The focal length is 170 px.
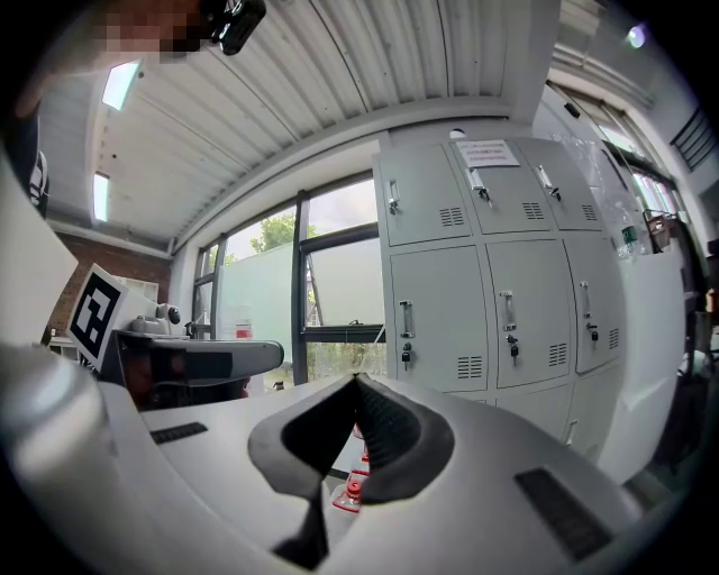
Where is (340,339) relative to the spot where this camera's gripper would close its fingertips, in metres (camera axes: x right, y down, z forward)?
(-0.135, 0.340, 1.161)

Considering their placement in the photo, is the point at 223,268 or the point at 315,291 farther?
the point at 223,268

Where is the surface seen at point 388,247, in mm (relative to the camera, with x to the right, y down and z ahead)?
(91, -131, 526)

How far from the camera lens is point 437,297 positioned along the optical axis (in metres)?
0.45

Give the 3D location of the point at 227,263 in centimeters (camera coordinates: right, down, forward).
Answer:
(-193.5, -37.2, 210.7)

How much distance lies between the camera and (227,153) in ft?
4.02

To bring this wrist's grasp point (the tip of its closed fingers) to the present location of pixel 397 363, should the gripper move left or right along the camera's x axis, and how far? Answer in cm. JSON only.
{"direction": "right", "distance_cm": 11.6}

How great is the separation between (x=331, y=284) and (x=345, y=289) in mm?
141

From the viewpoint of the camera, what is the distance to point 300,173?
55.84 inches

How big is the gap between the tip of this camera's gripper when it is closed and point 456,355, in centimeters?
42.6

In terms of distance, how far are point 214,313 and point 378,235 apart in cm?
245.8

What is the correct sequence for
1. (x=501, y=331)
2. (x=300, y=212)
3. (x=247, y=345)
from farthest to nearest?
(x=300, y=212), (x=501, y=331), (x=247, y=345)

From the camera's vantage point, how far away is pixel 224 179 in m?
1.53

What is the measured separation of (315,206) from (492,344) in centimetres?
184.2

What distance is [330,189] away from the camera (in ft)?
5.20

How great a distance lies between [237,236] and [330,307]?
1859 mm

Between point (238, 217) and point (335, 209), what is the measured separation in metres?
1.43

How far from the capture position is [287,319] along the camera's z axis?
1560 mm

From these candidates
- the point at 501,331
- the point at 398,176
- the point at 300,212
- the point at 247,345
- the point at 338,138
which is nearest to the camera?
the point at 247,345

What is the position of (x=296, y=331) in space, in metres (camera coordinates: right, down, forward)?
(-0.544, 0.371, 1.380)

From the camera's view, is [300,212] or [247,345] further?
[300,212]

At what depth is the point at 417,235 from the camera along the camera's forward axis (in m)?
0.50

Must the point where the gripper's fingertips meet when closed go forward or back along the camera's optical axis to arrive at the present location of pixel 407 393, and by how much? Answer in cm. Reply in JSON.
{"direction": "back", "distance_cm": 2.5}

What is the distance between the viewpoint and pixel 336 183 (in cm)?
156.3

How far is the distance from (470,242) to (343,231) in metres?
1.13

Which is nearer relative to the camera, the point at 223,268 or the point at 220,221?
the point at 220,221

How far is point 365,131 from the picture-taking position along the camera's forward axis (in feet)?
3.74
